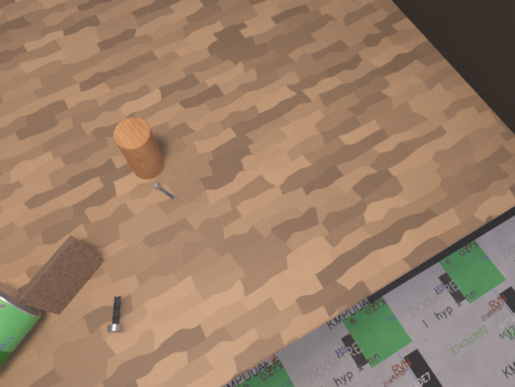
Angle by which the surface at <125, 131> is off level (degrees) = 0 degrees
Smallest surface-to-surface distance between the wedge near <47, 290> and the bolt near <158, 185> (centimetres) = 9.7 cm
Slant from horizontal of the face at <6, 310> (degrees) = 35 degrees
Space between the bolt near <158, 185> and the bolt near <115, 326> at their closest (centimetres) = 12.1 cm
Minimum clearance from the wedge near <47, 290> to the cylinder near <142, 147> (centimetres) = 9.9 cm
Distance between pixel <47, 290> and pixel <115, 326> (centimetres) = 7.6 cm
